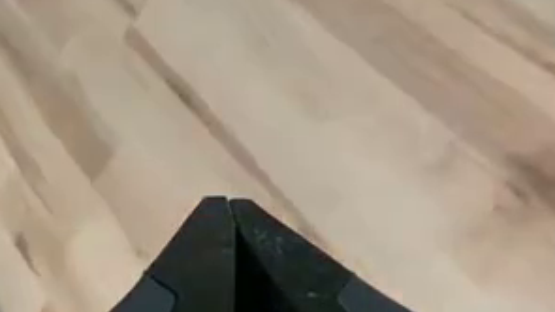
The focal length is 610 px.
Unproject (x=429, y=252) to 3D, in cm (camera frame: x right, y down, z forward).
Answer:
(6.8, 4.4, 30.1)

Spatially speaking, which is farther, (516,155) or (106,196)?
(106,196)

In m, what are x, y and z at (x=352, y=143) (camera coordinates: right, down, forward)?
(0.036, -0.007, 0.318)

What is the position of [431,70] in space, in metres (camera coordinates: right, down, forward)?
(0.071, -0.041, 0.302)

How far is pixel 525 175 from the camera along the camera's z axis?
0.930 feet

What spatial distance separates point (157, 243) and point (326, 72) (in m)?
0.15

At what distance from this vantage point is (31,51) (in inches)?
17.01

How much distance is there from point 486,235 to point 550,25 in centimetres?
9.5

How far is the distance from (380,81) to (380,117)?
18 millimetres

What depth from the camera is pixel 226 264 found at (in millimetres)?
78

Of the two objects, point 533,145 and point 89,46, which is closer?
point 533,145

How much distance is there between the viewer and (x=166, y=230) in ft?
1.21

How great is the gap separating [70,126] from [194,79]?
10.9 centimetres

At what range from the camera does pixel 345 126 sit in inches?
12.62

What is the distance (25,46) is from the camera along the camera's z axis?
43.4 centimetres

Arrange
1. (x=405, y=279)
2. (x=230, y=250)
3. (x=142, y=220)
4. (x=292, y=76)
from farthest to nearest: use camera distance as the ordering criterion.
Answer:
(x=142, y=220) > (x=292, y=76) > (x=405, y=279) > (x=230, y=250)

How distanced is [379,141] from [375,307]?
0.25 metres

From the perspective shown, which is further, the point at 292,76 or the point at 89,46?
the point at 89,46

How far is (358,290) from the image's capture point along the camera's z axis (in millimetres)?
73

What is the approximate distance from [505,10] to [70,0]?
0.921 ft

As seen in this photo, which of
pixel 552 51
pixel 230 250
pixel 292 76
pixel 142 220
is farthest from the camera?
pixel 142 220

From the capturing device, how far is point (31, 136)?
429 millimetres

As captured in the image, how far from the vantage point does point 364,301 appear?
7.1cm
